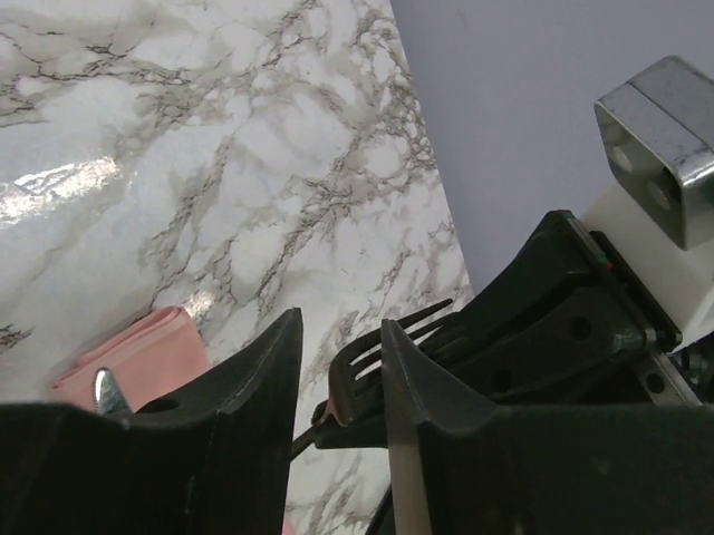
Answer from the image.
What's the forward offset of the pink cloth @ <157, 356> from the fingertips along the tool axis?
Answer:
Approx. 5.7 cm
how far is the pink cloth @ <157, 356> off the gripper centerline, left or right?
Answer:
Left by 12.4 cm
